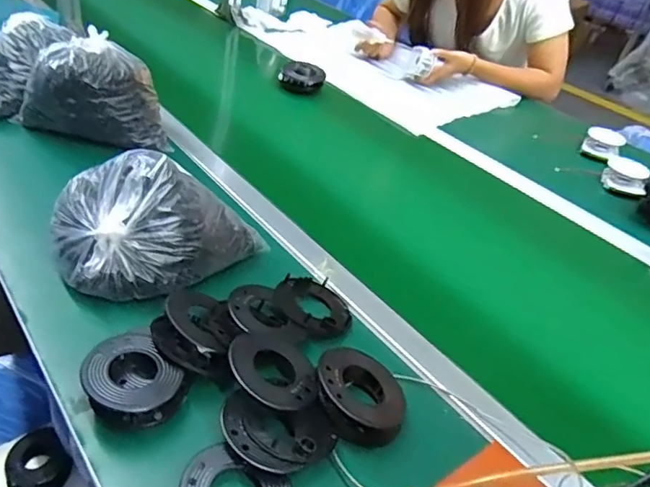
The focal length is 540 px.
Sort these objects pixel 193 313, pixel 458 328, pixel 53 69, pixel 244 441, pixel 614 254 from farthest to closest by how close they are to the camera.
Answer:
1. pixel 458 328
2. pixel 614 254
3. pixel 53 69
4. pixel 193 313
5. pixel 244 441

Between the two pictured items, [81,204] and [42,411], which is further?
[42,411]

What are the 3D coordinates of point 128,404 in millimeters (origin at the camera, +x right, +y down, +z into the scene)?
(-180, 148, 470)

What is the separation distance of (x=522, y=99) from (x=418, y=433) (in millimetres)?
930

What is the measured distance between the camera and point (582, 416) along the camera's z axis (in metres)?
1.097

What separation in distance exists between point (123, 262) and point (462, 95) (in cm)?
91.2

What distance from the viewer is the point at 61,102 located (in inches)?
31.20

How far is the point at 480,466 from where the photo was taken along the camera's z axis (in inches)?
21.04

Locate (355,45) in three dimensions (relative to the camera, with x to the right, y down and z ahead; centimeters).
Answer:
(6.6, -48.8, 137.3)

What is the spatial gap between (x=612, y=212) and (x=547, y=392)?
38.8 centimetres

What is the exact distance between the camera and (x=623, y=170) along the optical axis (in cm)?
103.6

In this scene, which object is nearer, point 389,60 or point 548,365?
point 548,365

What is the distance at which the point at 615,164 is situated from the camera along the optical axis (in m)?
1.046

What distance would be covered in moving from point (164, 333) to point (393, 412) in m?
0.241

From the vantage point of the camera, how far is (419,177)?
128.7 centimetres

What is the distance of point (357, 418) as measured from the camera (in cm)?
51.7

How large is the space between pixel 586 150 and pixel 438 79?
0.332m

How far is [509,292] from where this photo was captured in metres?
1.215

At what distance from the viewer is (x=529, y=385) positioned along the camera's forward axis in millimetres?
1185

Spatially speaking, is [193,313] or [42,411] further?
[42,411]

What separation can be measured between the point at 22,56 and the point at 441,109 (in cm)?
81.5

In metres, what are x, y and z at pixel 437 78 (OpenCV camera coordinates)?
(0.237, -0.360, 1.249)

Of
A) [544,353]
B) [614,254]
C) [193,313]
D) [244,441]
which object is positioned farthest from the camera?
[544,353]
